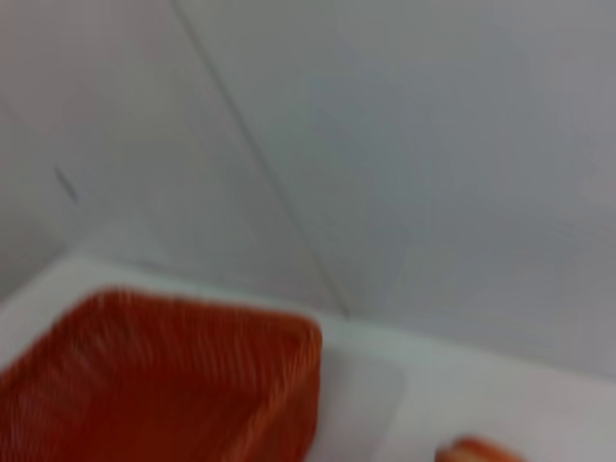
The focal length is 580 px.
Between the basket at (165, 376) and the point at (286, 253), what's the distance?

~17.4 cm.

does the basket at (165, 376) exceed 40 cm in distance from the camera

Yes.

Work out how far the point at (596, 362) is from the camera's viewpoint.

~42.3 cm.

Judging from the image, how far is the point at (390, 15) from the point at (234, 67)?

~13.8 cm.

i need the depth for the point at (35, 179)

~75.6 cm.

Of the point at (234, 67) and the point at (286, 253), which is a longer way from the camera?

The point at (286, 253).

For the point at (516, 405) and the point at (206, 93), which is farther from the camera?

The point at (206, 93).

